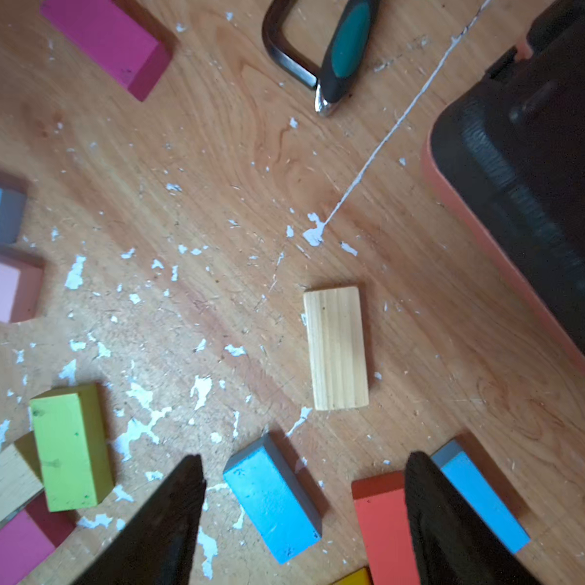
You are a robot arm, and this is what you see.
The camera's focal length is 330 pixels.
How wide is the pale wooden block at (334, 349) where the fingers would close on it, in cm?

3.0 cm

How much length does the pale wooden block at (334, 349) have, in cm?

6.1 cm

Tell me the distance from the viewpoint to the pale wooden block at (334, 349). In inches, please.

6.9 in

